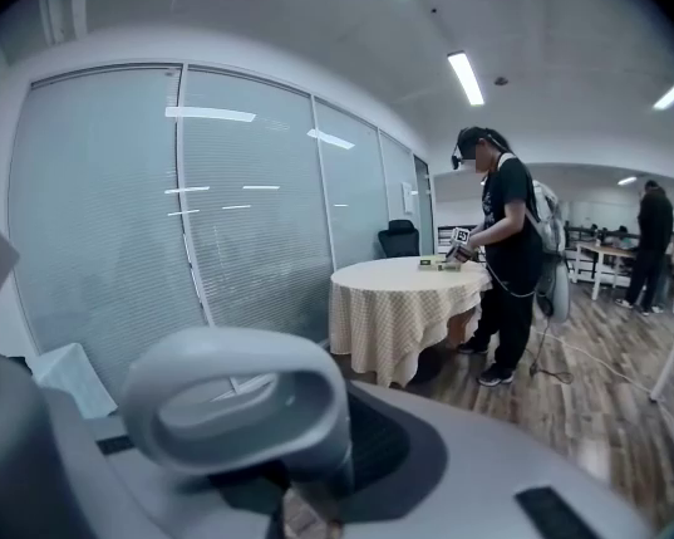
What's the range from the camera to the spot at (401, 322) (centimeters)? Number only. 80.6
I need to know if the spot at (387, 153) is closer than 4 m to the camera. Yes.
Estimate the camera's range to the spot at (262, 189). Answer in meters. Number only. 1.226
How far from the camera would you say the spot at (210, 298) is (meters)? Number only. 1.001
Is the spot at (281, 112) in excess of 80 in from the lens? No.
